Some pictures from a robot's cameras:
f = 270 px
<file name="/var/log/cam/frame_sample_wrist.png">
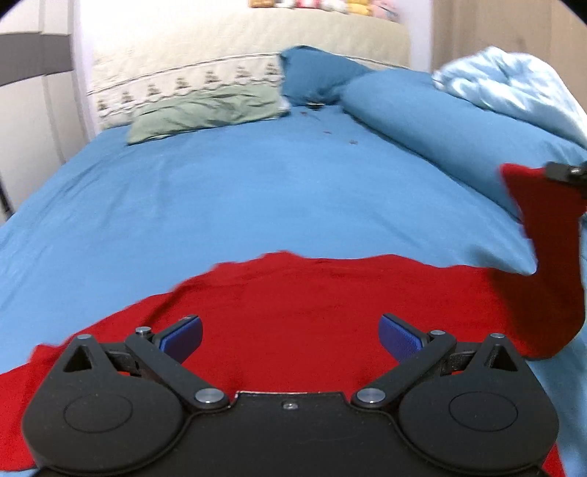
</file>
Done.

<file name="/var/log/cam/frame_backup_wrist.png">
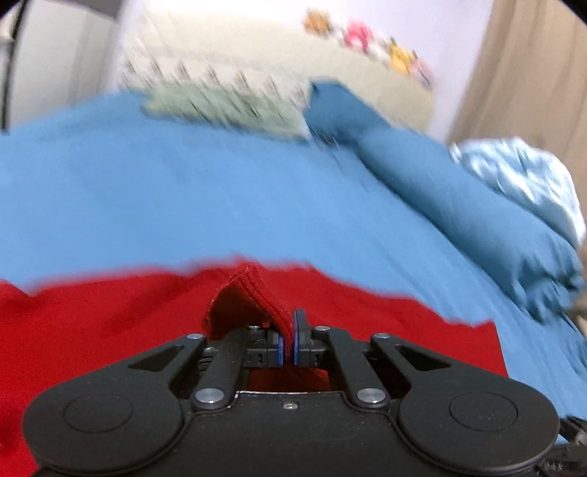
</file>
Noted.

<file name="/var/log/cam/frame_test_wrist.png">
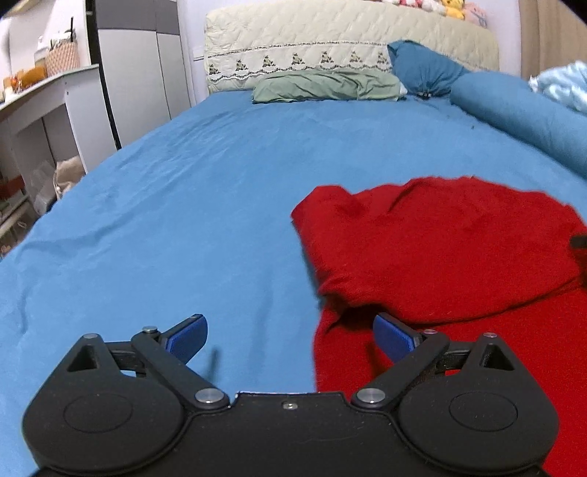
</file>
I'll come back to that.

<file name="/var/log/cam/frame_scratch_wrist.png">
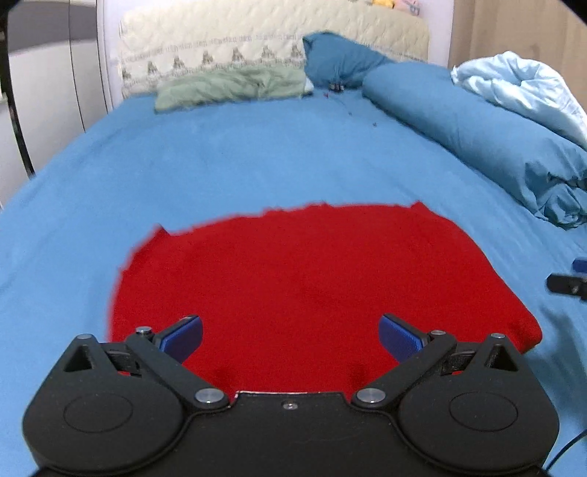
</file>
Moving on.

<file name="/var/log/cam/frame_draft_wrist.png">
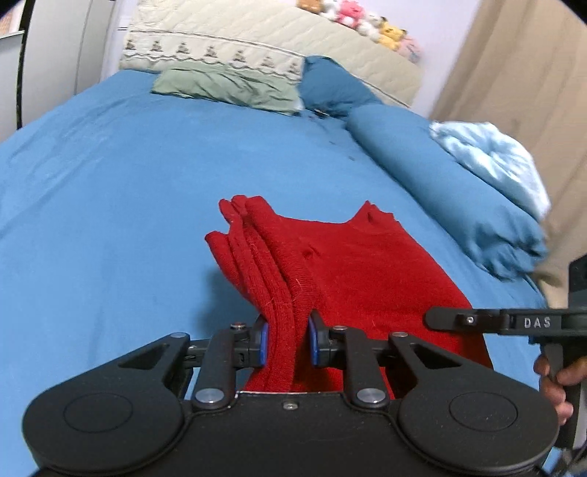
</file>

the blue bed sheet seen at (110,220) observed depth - 12.6 inches
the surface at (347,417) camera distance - 2.1 inches
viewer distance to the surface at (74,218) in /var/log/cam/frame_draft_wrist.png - 11.6 inches
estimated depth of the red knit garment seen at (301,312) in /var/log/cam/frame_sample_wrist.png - 10.4 inches
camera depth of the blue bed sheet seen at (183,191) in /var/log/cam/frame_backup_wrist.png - 14.7 inches
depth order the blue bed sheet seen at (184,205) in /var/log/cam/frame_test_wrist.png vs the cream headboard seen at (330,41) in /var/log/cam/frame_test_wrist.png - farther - the cream headboard
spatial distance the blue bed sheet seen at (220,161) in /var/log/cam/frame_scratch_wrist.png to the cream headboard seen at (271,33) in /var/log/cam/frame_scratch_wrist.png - 38.8 inches
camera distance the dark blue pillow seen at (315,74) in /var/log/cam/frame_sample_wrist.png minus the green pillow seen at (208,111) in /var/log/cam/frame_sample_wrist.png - 5.2 inches
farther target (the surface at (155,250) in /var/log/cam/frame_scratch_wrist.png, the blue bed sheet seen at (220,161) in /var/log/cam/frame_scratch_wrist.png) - the blue bed sheet seen at (220,161) in /var/log/cam/frame_scratch_wrist.png
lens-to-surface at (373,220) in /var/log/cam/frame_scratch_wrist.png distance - 14.5 inches
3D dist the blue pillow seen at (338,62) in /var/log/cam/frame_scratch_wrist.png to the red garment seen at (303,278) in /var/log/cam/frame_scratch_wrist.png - 44.9 inches
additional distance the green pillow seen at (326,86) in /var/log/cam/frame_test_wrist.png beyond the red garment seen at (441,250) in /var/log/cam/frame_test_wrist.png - 25.9 inches
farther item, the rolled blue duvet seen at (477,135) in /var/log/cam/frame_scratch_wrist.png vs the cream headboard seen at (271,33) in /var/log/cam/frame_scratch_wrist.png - the cream headboard
